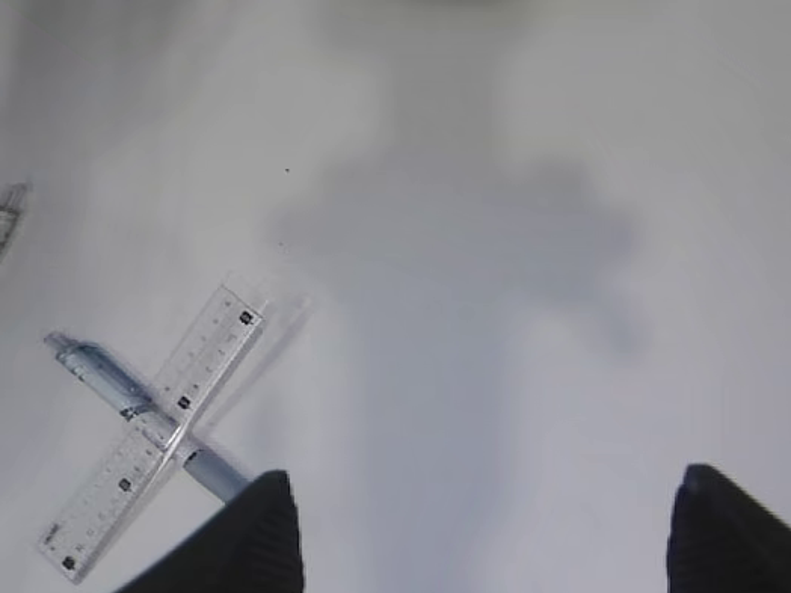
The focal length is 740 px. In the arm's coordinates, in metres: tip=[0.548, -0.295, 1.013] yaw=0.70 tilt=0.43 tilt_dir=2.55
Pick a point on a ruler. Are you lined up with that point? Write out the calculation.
Ruler: pixel (76, 539)
Going straight down, the gripper lands at: (530, 383)
Error right in the image ≈ -0.217 m
Error up in the image ≈ -0.074 m
Image right, in the arm's axes = (cos(yaw), sin(yaw)) = (cos(0.70), sin(0.70)) = (0.765, 0.644)
Image up, in the arm's axes = (-sin(yaw), cos(yaw)) = (-0.644, 0.765)
Move = error right · image right + error up · image up = -0.217 · (0.765, 0.644) + (-0.074) · (-0.644, 0.765) = (-0.118, -0.196) m
Goal = tip + move = (0.548, -0.295) + (-0.118, -0.196) = (0.430, -0.491) m
Length of the move = √((-0.118)² + (-0.196)²) = 0.229 m
Lined up (within 0.02 m)? 0.229 ≥ 0.02, so no
